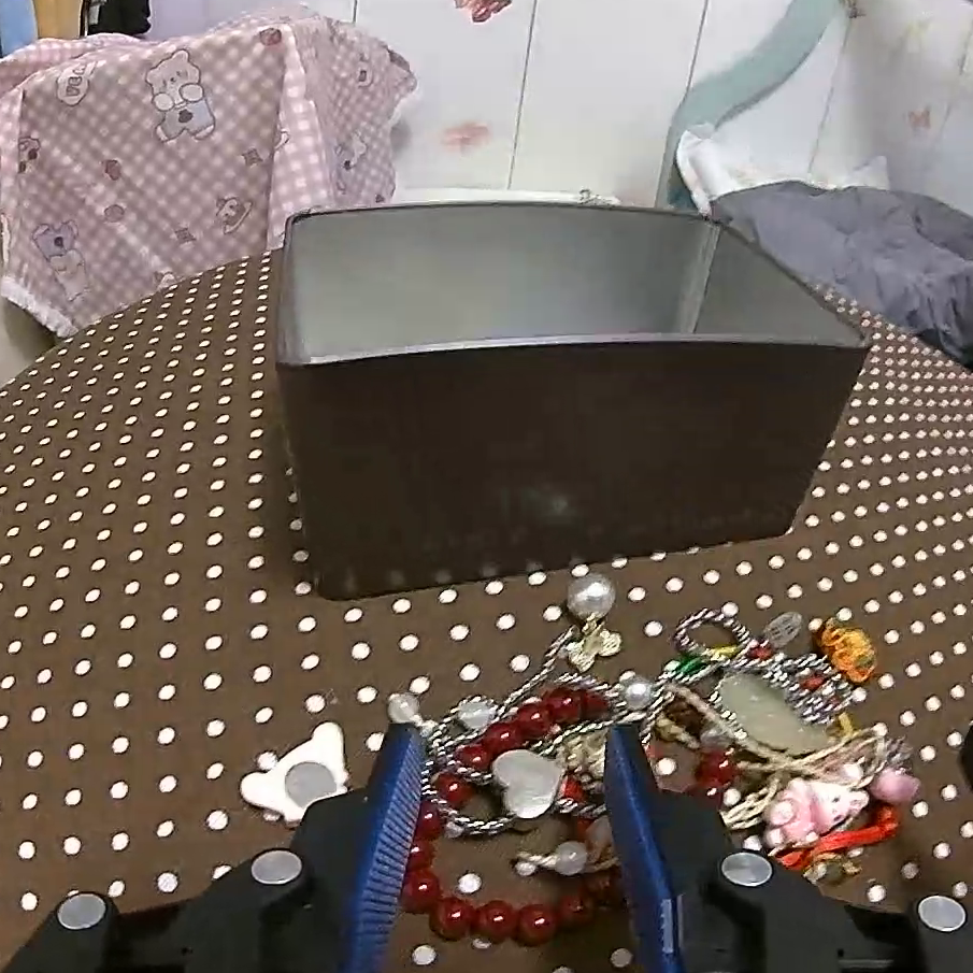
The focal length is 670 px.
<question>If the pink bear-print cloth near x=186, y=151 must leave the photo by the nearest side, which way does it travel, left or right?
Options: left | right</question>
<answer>left</answer>
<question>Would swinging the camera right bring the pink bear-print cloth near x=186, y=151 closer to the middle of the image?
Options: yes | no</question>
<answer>no</answer>
